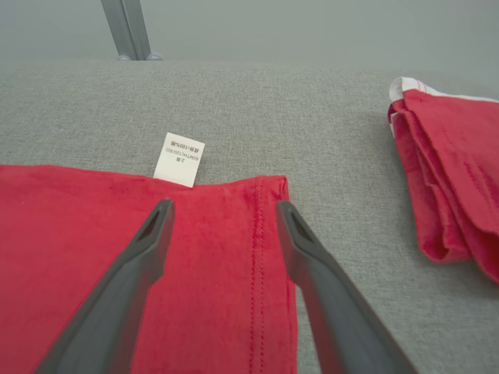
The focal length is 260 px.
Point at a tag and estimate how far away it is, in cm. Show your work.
Position in the image: (180, 158)
Edges: (172, 182), (185, 137)
Size in pixels = √((185 − 172)² + (182 − 137)²) = 47 px
True size ≈ 3.0 cm
Distance = focal length × true size ÷ size in pixels = 260 × 3.0 ÷ 47 = 16.6 cm
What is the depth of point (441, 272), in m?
0.137
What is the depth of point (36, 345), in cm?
11.7
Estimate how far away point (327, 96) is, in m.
0.237
